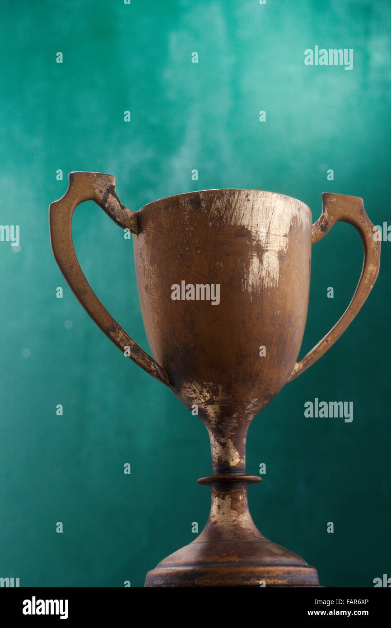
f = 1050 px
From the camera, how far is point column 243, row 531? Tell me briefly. Depth: 50.8 centimeters.
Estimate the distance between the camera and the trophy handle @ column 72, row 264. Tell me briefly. I'd say 52.2 centimeters.
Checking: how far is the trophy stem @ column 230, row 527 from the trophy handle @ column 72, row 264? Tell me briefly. Just about 15.1 centimeters.
